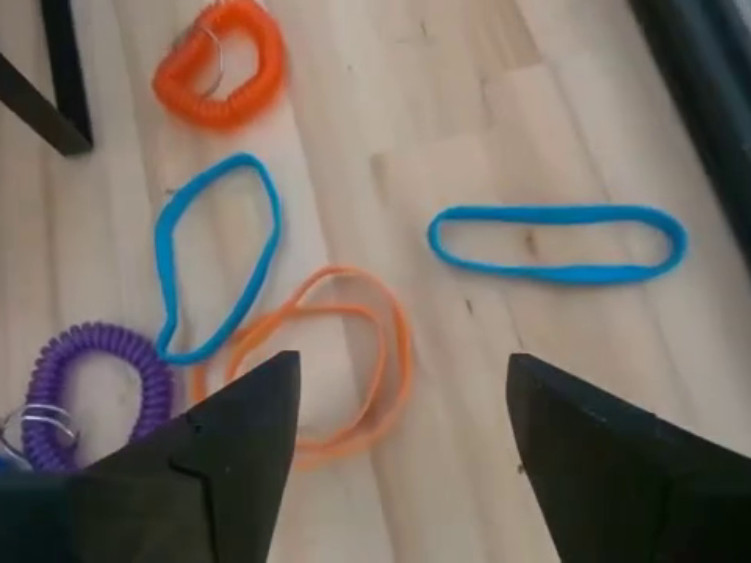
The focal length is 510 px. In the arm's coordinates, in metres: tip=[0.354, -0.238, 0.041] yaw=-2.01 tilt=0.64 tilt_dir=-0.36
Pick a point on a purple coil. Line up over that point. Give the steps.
Purple coil: at (96, 390)
Going straight down, the gripper lands at: (408, 388)
Gap right in the picture: about -0.100 m
Gap up in the picture: about -0.001 m
Picture right, in the arm's axes = (cos(yaw), sin(yaw)) = (cos(-2.01), sin(-2.01)) = (-0.425, -0.905)
Picture up, in the arm's axes = (-sin(yaw), cos(yaw)) = (0.905, -0.425)
Move = gap right * picture right + gap up * picture up = -0.100 * (-0.425, -0.905) + (-0.001) * (0.905, -0.425) = (0.042, 0.091) m
Goal = tip + move = (0.354, -0.238) + (0.042, 0.091) = (0.396, -0.147) m
Distance to move = sqrt(0.042^2 + 0.091^2) = 0.100 m
Lined up to begin with (within 0.02 m)? 0.100 >= 0.02, so no
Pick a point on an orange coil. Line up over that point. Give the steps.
Orange coil: at (221, 58)
Going straight down, the gripper lands at: (408, 388)
Gap right in the picture: about -0.068 m
Gap up in the picture: about 0.122 m
Picture right, in the arm's axes = (cos(yaw), sin(yaw)) = (cos(-2.01), sin(-2.01)) = (-0.425, -0.905)
Picture up, in the arm's axes = (-sin(yaw), cos(yaw)) = (0.905, -0.425)
Move = gap right * picture right + gap up * picture up = -0.068 * (-0.425, -0.905) + 0.122 * (0.905, -0.425) = (0.139, 0.010) m
Goal = tip + move = (0.354, -0.238) + (0.139, 0.010) = (0.493, -0.228) m
Distance to move = sqrt(0.139^2 + 0.010^2) = 0.139 m
Lined up to begin with (within 0.02 m)? 0.139 >= 0.02, so no
